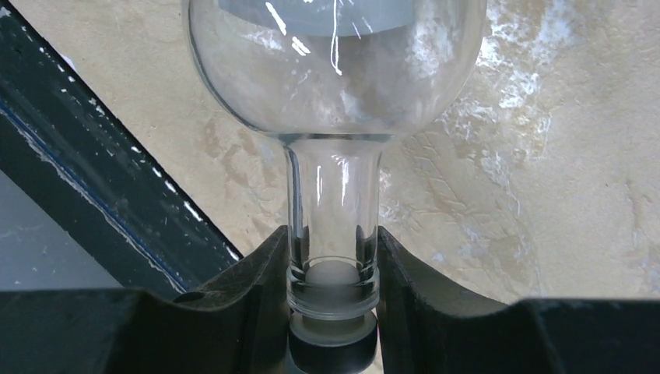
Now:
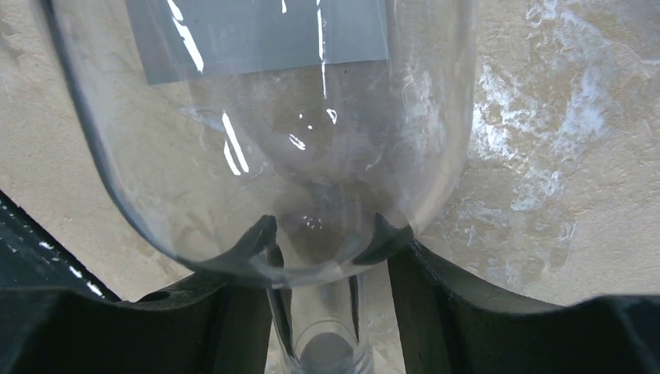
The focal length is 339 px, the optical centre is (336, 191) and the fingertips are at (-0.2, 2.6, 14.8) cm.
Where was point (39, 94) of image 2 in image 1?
[140, 23]
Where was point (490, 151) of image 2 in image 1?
[483, 58]
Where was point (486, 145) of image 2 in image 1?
[480, 53]
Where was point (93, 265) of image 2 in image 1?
[170, 167]
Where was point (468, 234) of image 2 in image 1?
[466, 129]
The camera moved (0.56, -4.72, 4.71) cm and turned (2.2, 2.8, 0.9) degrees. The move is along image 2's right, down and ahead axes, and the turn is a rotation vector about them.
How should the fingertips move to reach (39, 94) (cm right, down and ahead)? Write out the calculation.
Same point in image 1: (140, 23)
Lens distortion: small
Corrected for the turn = (140, 23) rotated by (-2.2, -2.8, -0.9) degrees = (119, 37)
Parallax in x = 119 - 39 = 80 px
Pixels from centre = 119 - 336 = -217 px
Depth = (focal length · move right - pixels from centre · move ahead) / parallax = (339 · 0.56 - (-217) · 4.71) / 80 = (189.84 - (-1022.07)) / 80 = 1211.91 / 80 = 15.1 cm
Right of the camera ≈ -13.4 cm
Down from the camera ≈ -4.4 cm
Offset = (right, down, depth) - fingertips = (-13.4, -4.4, 15.1) - (-0.2, 2.6, 14.8) = (-13.2, -7.0, 0.3) cm
Between the fingers? no
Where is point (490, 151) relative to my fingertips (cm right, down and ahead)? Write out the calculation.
Same point in image 1: (483, 58)
Lens distortion: small
Corrected for the turn = (483, 58) rotated by (-2.2, -2.8, -0.9) degrees = (460, 73)
Parallax in y = 73 - 151 = -78 px
Pixels from centre = 73 - 191 = -118 px
Depth = (focal length · move down - pixels from centre · move ahead) / parallax = (339 · (-4.72) - (-118) · 4.71) / (-78) = (-1600.08 - (-555.78)) / (-78) = -1044.3 / (-78) = 13.4 cm
Right of the camera = (x - centre x) · depth / focal length = (490 - 336) · 13.4 / 339 = 6.1 cm
Down from the camera = (y - centre y) · depth / focal length = (151 - 191) · 13.4 / 339 = -1.6 cm
Offset = (right, down, depth) - fingertips = (6.1, -1.6, 13.4) - (-0.2, 2.6, 14.8) = (6.3, -4.2, -1.4) cm
Between the fingers? no
